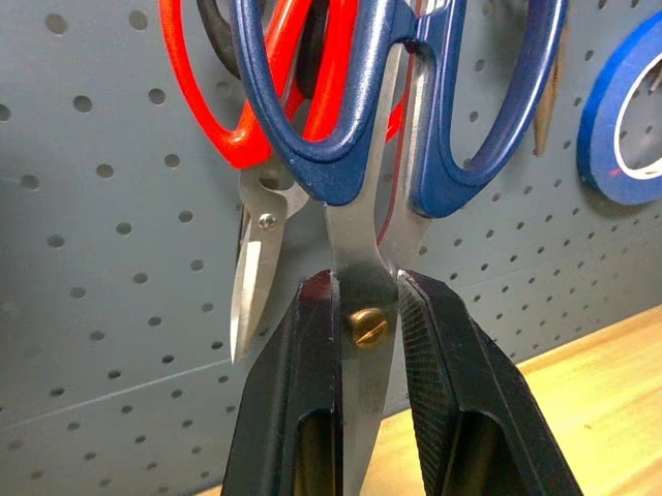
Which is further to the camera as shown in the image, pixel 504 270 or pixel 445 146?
pixel 504 270

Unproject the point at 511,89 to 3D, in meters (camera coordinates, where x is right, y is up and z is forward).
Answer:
(0.048, 0.042, 0.104)

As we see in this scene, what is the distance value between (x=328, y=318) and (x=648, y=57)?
0.867 feet

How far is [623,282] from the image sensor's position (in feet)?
1.135

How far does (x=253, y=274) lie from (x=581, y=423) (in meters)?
0.269

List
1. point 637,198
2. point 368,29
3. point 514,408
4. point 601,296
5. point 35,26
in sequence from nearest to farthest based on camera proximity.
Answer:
point 514,408 → point 368,29 → point 35,26 → point 637,198 → point 601,296

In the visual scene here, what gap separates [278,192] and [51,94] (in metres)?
0.093

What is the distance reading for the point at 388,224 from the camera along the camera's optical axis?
0.330 ft

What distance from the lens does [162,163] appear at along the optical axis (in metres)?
0.168

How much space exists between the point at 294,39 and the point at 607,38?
0.205 meters

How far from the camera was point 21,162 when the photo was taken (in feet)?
0.502

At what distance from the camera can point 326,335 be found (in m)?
0.073

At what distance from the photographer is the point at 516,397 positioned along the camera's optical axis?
2.51 inches

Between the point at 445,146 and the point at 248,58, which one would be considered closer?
the point at 248,58

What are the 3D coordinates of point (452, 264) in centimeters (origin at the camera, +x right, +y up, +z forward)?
(8.1, -0.9, 26.2)

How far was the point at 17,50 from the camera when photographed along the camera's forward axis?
0.138 metres

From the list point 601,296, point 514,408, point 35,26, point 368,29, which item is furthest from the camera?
point 601,296

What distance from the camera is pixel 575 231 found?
292mm

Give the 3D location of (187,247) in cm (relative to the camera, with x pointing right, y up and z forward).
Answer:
(-6.5, 0.1, 18.9)

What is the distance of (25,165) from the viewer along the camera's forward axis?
0.154 m

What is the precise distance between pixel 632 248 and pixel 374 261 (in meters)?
0.334

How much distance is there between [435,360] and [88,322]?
182mm

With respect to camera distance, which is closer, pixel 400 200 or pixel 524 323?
pixel 400 200
